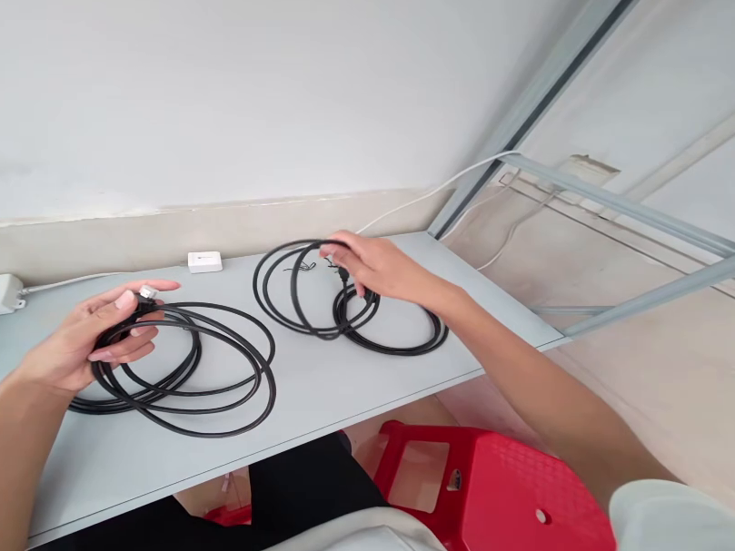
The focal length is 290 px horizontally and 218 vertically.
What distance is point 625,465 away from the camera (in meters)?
0.308

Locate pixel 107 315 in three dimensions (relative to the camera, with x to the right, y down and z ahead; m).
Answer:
(-0.208, 0.042, 0.192)

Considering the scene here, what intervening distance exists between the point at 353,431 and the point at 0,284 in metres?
1.054

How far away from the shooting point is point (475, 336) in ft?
1.066

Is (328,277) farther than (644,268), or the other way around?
(644,268)

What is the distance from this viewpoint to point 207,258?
44.3cm

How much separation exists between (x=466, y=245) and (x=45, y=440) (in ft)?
2.969

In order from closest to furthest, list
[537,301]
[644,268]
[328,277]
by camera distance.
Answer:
1. [328,277]
2. [644,268]
3. [537,301]

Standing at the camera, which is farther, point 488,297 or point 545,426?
point 488,297

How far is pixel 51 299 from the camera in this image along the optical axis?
0.336m

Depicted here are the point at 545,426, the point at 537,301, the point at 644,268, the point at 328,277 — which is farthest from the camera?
the point at 537,301

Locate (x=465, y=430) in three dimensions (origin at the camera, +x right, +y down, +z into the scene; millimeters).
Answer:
(213, 466, 687)

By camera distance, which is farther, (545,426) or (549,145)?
(549,145)

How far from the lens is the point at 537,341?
559 millimetres

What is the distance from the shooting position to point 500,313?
0.603 m

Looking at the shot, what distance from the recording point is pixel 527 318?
58.2 centimetres

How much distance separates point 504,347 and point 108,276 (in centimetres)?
56.3

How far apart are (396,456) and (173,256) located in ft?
2.929

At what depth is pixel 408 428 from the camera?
82.5cm

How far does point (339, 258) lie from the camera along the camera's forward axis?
340 mm

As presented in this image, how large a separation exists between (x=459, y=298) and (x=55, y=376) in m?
0.395

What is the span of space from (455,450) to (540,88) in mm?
877

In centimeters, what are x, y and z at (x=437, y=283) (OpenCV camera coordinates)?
(7.0, 1.2, 32.8)
